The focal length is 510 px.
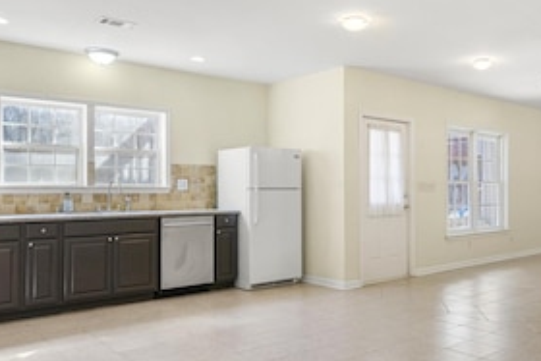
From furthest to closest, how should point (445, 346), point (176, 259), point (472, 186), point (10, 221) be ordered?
point (472, 186) > point (176, 259) > point (10, 221) > point (445, 346)

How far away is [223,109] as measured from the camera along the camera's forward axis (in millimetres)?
6891

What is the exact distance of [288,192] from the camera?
6299 mm

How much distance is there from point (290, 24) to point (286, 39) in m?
0.47

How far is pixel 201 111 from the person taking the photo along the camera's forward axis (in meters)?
6.72

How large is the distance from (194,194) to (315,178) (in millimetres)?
1558

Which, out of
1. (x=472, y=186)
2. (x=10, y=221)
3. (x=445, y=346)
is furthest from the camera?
(x=472, y=186)

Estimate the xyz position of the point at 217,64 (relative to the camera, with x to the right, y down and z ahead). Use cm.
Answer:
(-58, -137, 617)

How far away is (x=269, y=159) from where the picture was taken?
20.2 ft

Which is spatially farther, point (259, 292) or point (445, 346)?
point (259, 292)

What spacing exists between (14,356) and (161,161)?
2987 millimetres

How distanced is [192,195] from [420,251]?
3174 mm

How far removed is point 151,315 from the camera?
4.99 meters

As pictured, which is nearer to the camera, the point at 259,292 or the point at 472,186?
the point at 259,292

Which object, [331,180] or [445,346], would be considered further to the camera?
[331,180]

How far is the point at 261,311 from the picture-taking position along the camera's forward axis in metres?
4.97

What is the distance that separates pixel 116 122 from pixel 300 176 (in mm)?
2264

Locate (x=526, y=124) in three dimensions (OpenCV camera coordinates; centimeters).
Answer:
(466, -101, 863)

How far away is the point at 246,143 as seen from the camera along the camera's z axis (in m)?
7.02

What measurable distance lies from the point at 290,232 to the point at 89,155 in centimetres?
247

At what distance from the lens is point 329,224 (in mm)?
6236

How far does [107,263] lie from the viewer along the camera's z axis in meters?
5.38

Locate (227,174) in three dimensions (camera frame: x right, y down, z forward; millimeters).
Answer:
(-500, -67, 6500)
